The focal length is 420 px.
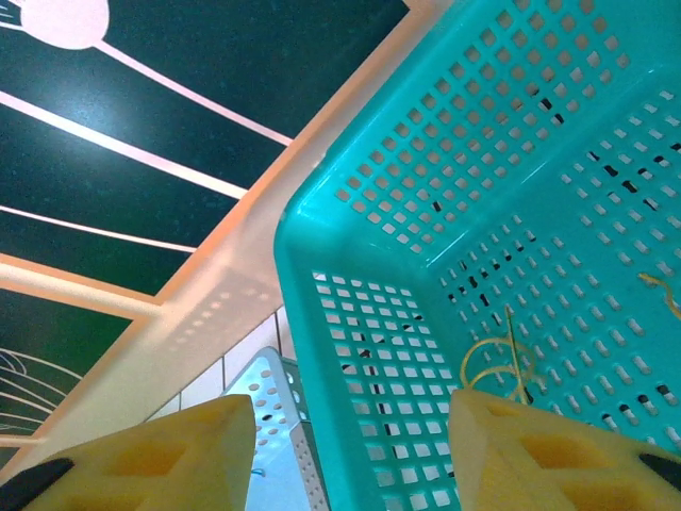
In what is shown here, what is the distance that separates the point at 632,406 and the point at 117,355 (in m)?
0.44

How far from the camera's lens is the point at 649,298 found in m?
0.20

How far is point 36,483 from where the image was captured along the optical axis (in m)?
0.06

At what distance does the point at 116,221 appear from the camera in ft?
1.00

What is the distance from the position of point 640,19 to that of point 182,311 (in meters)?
0.40

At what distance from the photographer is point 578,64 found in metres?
0.23

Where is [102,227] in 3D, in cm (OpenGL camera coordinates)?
(-17.5, 2.4, -30.8)

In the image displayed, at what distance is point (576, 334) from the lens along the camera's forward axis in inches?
8.56

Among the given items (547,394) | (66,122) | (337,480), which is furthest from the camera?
(66,122)

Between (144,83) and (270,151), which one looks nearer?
(144,83)

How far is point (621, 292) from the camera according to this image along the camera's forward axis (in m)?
0.21

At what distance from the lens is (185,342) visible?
0.44 m

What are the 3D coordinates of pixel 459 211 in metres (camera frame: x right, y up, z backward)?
(0.078, 0.032, -0.277)

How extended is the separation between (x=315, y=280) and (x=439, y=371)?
0.09 meters

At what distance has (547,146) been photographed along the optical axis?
25.5cm

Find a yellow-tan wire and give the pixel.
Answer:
(500,362)

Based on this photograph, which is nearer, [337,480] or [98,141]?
[337,480]

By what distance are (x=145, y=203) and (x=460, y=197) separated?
0.22 m
